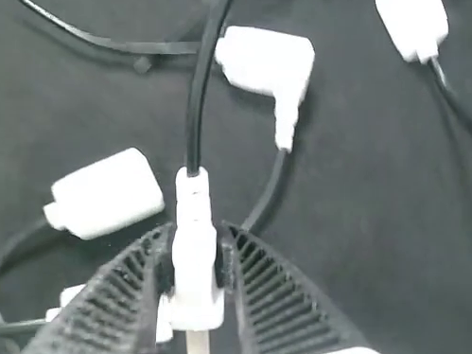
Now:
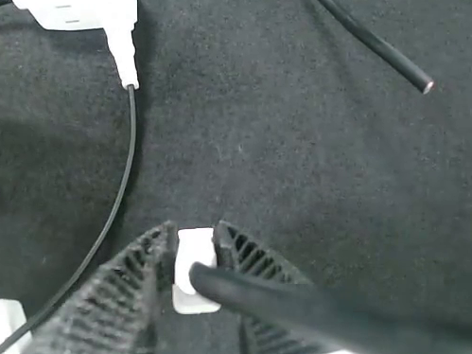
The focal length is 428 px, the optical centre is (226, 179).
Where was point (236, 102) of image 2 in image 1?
[369, 182]
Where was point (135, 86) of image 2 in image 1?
[288, 151]
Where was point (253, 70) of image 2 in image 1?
[388, 159]
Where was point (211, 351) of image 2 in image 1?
out of view
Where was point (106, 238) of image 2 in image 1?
hidden
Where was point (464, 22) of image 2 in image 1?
out of view
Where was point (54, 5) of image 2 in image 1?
[248, 71]
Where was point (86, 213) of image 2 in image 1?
hidden
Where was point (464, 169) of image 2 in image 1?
out of view
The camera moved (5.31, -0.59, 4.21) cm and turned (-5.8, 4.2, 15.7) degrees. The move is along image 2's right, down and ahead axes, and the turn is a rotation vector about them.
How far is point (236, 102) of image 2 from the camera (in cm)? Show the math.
Match in image 1: (369, 182)
Lens distortion: small
With the camera's turn undone = (369, 182) rotated by (5.8, -4.2, -15.7) degrees = (326, 105)
Shift in x = 326 − 236 = 90 px
Pixels from centre = 326 − 226 = 100 px
Depth = (focal length × move right − pixels from centre × move ahead) ÷ shift = (428 × 5.31 − 100 × 4.21) ÷ 90 = (2272.68 − 421) ÷ 90 = 1851.68 ÷ 90 = 20.6 cm
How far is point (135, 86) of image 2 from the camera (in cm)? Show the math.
Match in image 1: (288, 151)
Lens distortion: small
With the camera's turn undone = (288, 151) rotated by (5.8, -4.2, -15.7) degrees = (241, 96)
Shift in x = 241 − 135 = 106 px
Pixels from centre = 241 − 226 = 15 px
Depth = (focal length × move right − pixels from centre × move ahead) ÷ shift = (428 × 5.31 − 15 × 4.21) ÷ 106 = (2272.68 − 63.15) ÷ 106 = 2209.53 ÷ 106 = 20.8 cm
